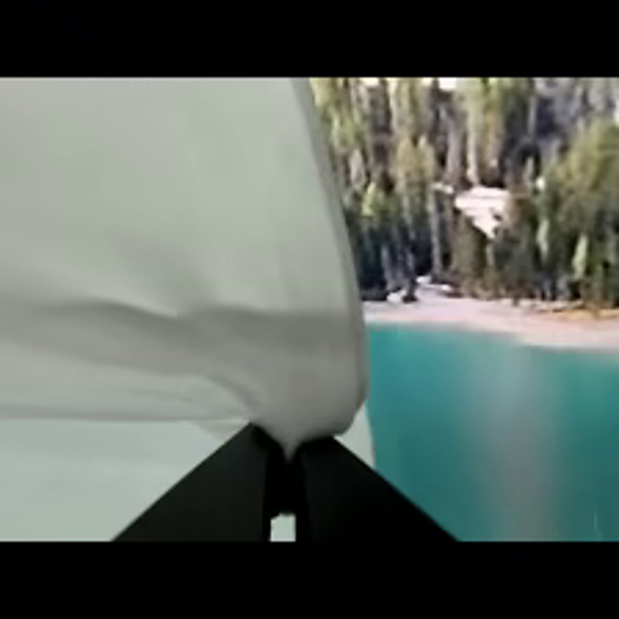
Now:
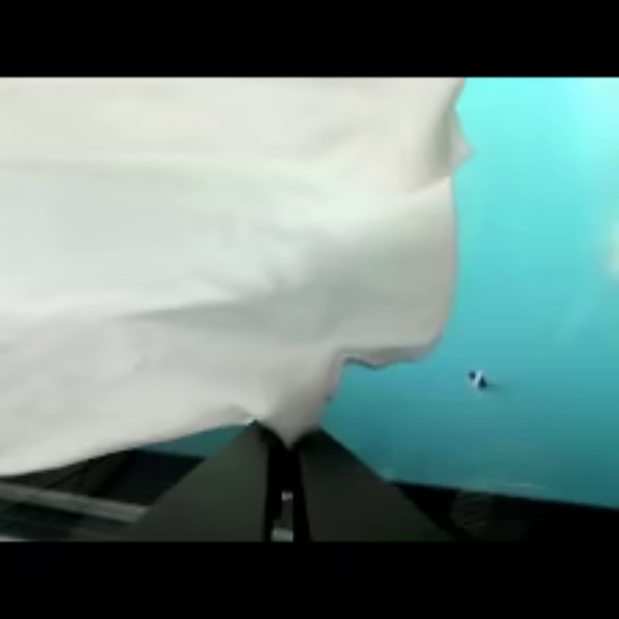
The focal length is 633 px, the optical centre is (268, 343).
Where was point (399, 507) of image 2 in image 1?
on the gripper
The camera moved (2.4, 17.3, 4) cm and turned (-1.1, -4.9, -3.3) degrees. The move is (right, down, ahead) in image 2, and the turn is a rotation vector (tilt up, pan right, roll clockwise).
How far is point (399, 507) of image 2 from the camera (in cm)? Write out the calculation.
In image 1: it moves with the camera, so can't triangulate
Depth by eye: about 13.8 cm
